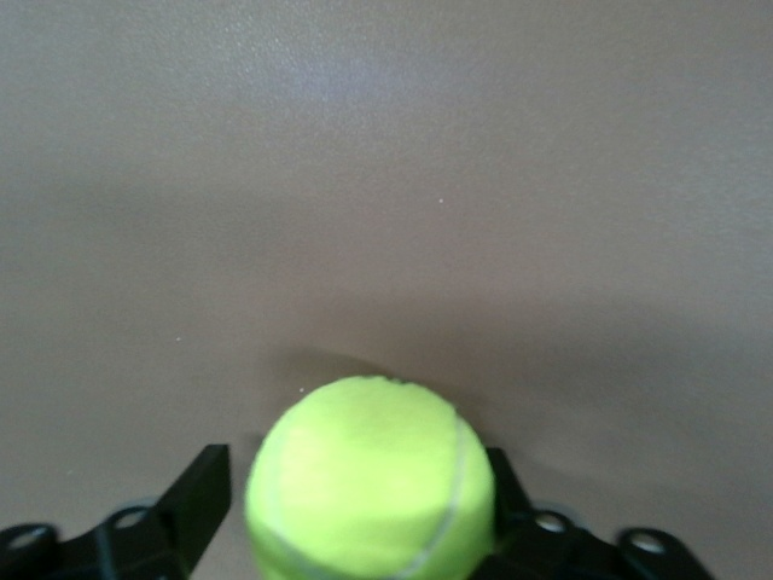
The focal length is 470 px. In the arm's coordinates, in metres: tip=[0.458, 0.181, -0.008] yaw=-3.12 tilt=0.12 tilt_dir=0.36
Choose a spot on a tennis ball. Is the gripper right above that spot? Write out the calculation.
Tennis ball: at (372, 481)
Spot straight below the gripper: (358, 462)
Offset right in the picture ≈ 0.011 m
Offset up in the picture ≈ 0.020 m (measured parallel to the ground, though from here the point appears below the landing spot)
Picture right, in the arm's axes = (cos(yaw), sin(yaw)) = (cos(-3.12), sin(-3.12)) = (-1.000, -0.022)
Picture up, in the arm's axes = (-sin(yaw), cos(yaw)) = (0.022, -1.000)
Move = offset right × picture right + offset up × picture up = 0.011 × (-1.000, -0.022) + 0.020 × (0.022, -1.000) = (-0.011, -0.020) m
Target = tip + move = (0.458, 0.181) + (-0.011, -0.020) = (0.447, 0.161) m
Length of the move = √((-0.011)² + (-0.020)²) = 0.023 m
Lined up (within 0.02 m)? 0.023 ≥ 0.02, so no
